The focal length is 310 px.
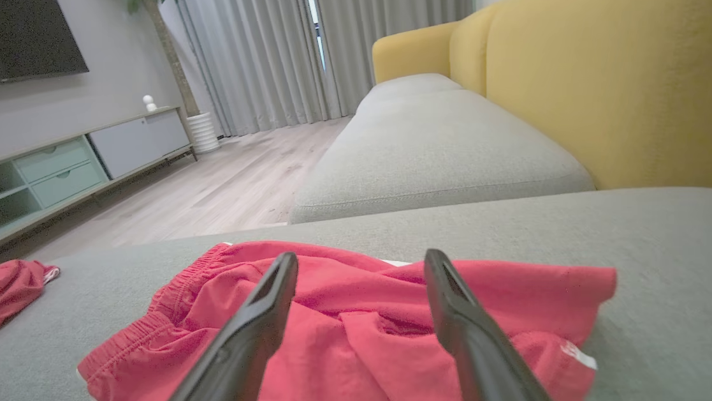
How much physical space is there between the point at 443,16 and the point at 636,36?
3140mm

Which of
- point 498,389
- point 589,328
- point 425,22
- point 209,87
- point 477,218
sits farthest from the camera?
point 209,87

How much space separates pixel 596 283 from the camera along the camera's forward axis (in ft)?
0.499

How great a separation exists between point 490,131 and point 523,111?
11.85 inches

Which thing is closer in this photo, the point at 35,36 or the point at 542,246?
the point at 542,246

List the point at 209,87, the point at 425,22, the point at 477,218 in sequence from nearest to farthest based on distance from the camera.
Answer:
the point at 477,218, the point at 425,22, the point at 209,87

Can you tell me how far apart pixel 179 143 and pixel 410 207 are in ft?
9.033

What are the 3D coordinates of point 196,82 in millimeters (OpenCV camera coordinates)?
(-1748, -1289, 3577)

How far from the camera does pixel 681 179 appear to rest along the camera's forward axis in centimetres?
43.5

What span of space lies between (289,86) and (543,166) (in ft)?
11.312

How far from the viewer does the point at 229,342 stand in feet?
0.230

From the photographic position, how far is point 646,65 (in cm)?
43.4

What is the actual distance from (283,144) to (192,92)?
1.120 meters

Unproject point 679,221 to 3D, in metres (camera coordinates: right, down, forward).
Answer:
(0.302, 0.018, 0.281)

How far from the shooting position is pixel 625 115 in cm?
47.7

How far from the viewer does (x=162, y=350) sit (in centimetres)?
19.4

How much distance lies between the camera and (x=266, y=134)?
358.1 centimetres

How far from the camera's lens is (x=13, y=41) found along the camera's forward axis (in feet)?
6.027

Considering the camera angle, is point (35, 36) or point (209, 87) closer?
point (35, 36)

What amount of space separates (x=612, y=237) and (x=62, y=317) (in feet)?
1.770

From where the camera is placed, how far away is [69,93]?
2.238 metres

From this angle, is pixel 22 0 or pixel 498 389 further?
pixel 22 0

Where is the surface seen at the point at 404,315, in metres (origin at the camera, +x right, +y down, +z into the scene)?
(0.030, 0.071, 0.188)
